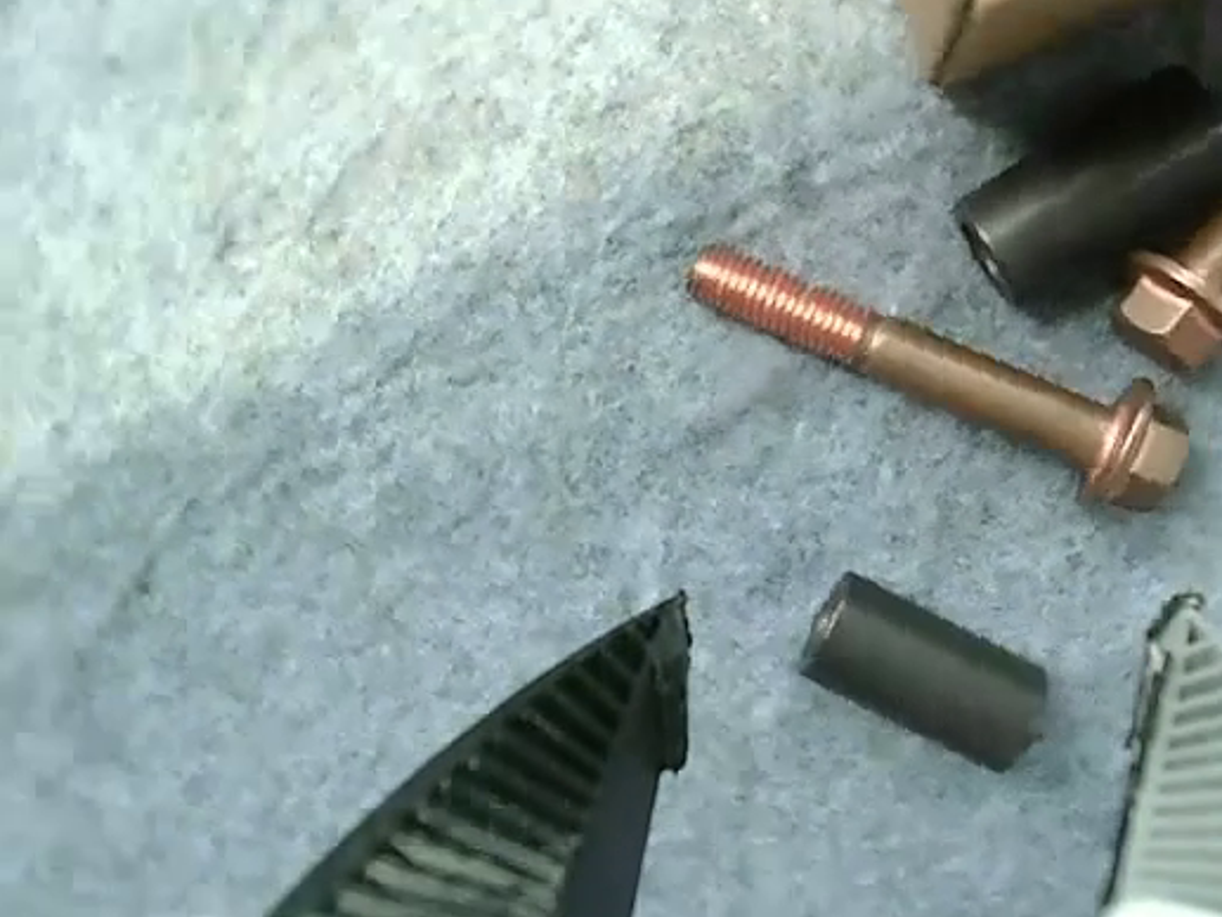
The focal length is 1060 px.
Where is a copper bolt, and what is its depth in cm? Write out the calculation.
Position in the image: (1128, 445)
Edges: (723, 314), (1185, 460)
Apparent size = √((1185 − 723)² + (460 − 314)²) = 485 px
Physical size ≈ 7.2 cm
Depth = focal length × physical size / apparent size = 1060 × 7.2 / 485 = 15.7 cm
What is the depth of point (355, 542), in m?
0.179
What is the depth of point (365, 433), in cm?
17.6
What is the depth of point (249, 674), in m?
0.185
